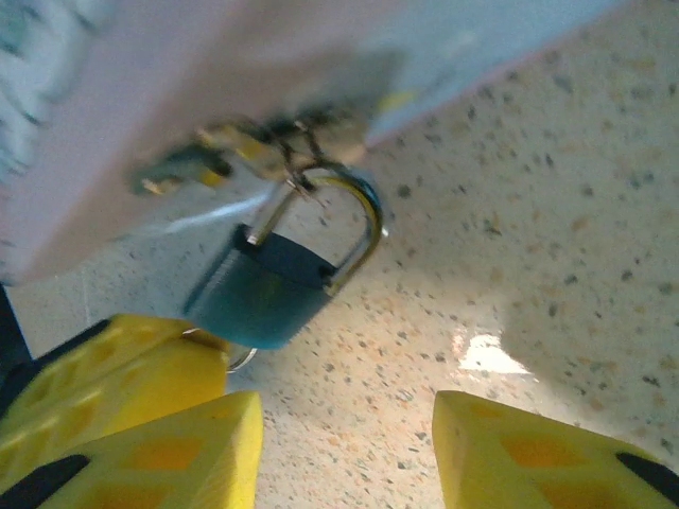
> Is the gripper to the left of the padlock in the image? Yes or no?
no
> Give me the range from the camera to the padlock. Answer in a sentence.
The padlock has a depth from the camera of 3.1 in.
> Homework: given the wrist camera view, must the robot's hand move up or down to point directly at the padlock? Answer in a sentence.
To be aimed dead at the padlock, I should move in my camera view up.
